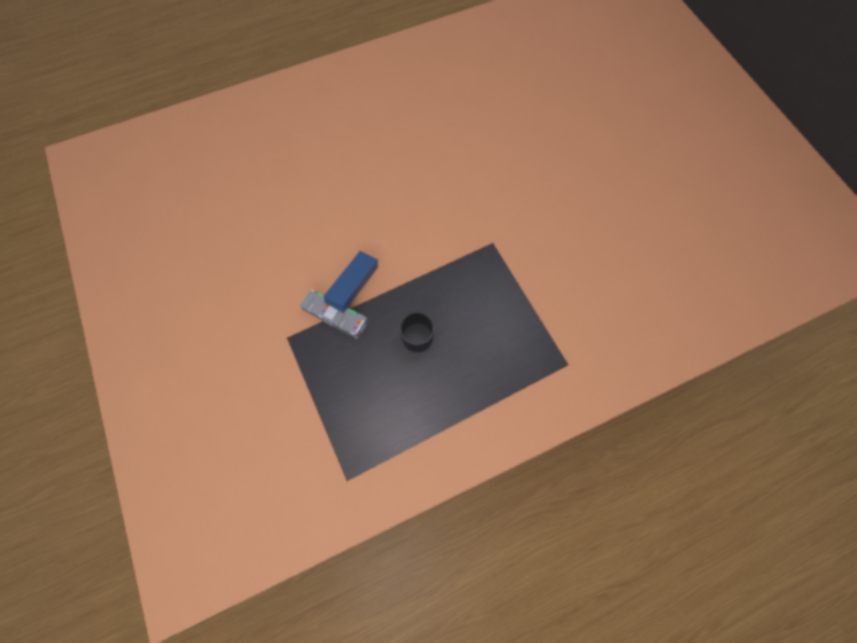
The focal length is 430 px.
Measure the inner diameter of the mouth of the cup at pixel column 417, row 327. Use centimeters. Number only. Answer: 5.6
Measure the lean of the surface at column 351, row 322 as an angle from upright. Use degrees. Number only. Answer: 89
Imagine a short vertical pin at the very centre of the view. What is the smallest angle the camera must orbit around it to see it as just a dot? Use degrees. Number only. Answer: 18
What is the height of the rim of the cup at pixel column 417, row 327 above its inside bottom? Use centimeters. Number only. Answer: 5.7
